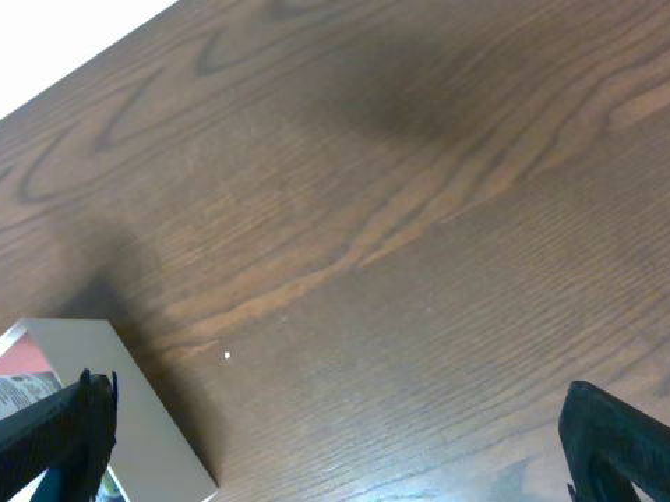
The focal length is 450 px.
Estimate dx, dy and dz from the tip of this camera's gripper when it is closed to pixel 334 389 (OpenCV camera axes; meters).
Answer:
(-0.001, 0.078, 0.272)

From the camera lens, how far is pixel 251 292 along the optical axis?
15.76 inches

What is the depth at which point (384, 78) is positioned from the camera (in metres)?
0.40

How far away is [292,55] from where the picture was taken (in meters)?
0.43

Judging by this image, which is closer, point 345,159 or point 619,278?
point 619,278

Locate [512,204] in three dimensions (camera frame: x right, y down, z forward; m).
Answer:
(0.140, -0.037, 0.356)

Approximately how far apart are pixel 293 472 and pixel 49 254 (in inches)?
13.00

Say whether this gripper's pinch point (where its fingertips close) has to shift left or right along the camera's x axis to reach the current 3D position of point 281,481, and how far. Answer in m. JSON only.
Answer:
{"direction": "left", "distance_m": 0.043}

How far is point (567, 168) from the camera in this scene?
0.35 metres

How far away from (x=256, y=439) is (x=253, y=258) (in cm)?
15.3

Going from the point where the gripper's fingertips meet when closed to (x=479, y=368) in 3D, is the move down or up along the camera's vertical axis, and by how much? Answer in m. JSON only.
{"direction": "down", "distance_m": 0.055}

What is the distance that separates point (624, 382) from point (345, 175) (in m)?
0.26

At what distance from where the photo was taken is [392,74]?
40.2 cm

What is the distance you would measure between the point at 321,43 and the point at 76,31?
0.865 feet

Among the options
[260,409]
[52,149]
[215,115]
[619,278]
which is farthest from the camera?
[52,149]

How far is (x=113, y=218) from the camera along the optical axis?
452 mm

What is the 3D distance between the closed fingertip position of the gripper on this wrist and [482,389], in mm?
276

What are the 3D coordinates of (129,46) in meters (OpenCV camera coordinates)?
(-0.223, -0.222, 0.487)

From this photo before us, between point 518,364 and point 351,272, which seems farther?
point 351,272

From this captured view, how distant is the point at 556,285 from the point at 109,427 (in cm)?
32.3

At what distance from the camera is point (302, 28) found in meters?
0.43

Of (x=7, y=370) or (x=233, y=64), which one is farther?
(x=233, y=64)

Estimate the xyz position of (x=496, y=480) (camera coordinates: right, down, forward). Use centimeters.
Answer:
(11.7, 16.6, 32.6)

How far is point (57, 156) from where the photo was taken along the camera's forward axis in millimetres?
485

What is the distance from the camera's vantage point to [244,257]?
0.41 metres

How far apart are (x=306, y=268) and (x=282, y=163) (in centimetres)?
10.0

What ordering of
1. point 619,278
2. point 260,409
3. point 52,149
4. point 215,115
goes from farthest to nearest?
point 52,149
point 215,115
point 260,409
point 619,278
